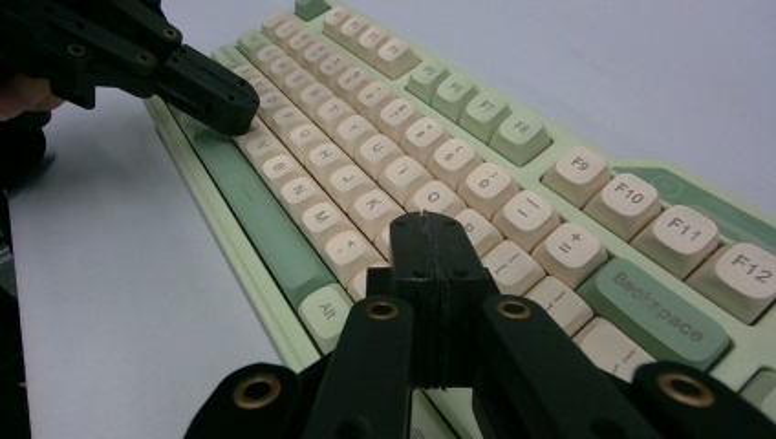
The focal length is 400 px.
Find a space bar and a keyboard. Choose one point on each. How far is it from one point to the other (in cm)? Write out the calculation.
Space bar: at (301, 271), depth ≈ 14.5 cm
Keyboard: at (387, 138), depth ≈ 17.5 cm
Gap in the image plane ≈ 6.3 cm
Depth gap = 17.5 − 14.5 = 3.0 cm
Distance = √(gap in the image plane² + depth gap²) = √(6.3² + 3.0²) = 7.0 cm
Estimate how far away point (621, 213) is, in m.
0.130
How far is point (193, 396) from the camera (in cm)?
15.0
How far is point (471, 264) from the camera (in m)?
0.078
